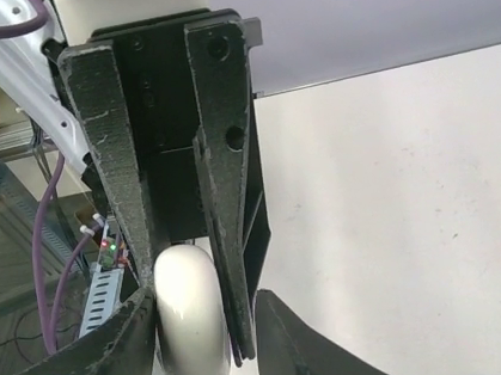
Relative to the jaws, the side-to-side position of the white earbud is 0.004 metres to the left.
